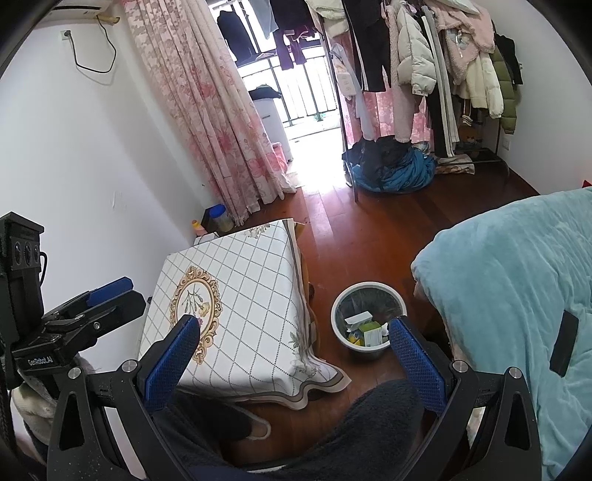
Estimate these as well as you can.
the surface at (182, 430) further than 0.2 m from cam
Yes.
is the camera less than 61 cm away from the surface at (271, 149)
No.
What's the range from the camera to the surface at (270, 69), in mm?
2252 mm.
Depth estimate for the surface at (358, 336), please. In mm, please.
757 mm.
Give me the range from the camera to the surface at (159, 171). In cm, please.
126.9 cm.
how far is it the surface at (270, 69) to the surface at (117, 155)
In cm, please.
225.3 cm.
